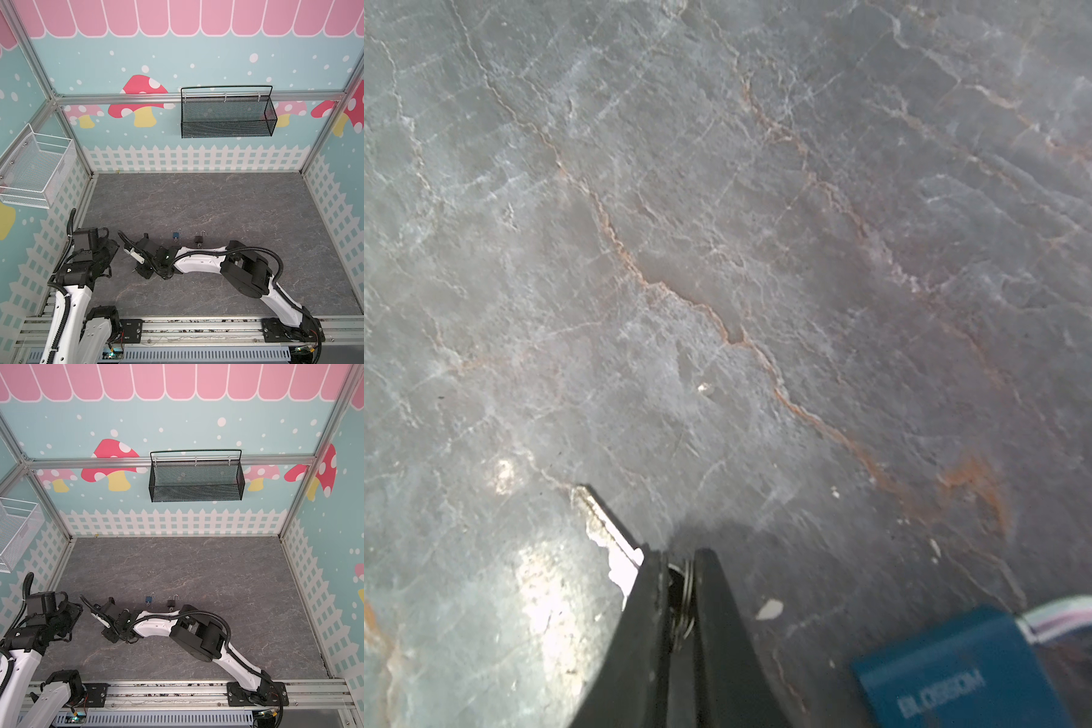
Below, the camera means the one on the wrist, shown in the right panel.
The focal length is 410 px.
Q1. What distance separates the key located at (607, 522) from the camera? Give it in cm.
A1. Approximately 10.6 cm

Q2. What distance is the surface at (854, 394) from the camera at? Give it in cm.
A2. Approximately 11.5 cm

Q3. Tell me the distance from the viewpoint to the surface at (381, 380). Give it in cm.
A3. Approximately 11.2 cm

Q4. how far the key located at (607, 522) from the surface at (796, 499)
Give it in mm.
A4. Approximately 49 mm

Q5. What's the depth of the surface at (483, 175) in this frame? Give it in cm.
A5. Approximately 12.6 cm

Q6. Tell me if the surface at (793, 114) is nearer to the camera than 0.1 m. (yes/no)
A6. No

